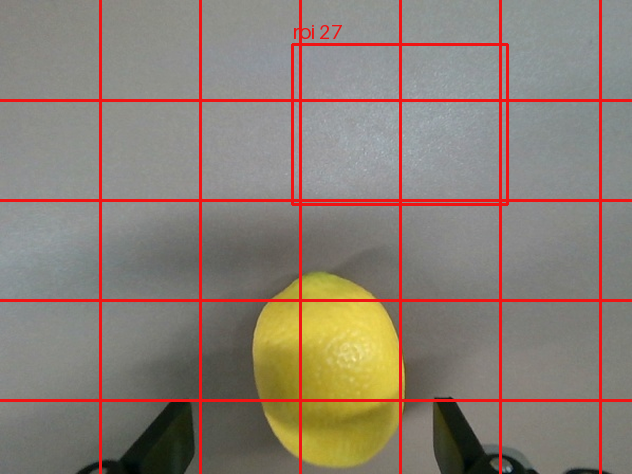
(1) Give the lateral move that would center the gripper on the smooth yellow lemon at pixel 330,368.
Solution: right 0.007 meters
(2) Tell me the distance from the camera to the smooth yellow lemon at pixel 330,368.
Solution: 0.158 meters
